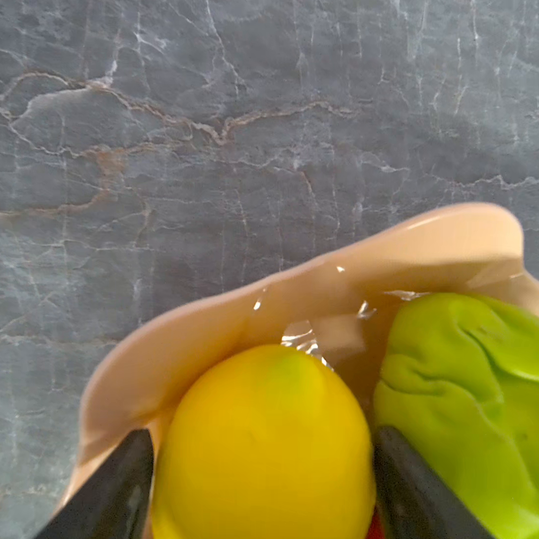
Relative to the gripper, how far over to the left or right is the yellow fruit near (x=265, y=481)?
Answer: Right by 0.1in
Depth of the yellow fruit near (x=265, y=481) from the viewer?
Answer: Around 2.9in
